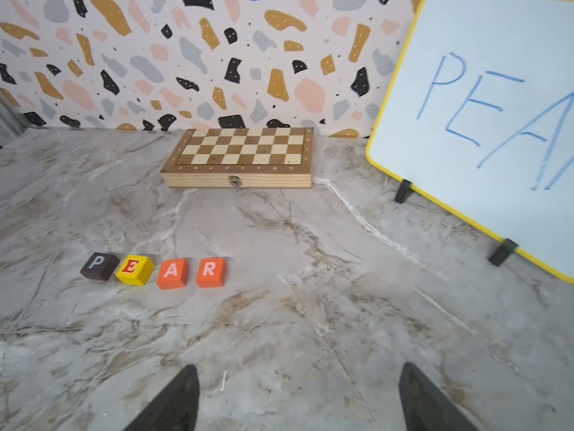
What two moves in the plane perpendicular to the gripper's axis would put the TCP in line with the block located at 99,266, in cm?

25.3 centimeters to the left and 9.5 centimeters down

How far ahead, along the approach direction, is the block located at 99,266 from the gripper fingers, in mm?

Roughly 205 millimeters

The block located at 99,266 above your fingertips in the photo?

Yes

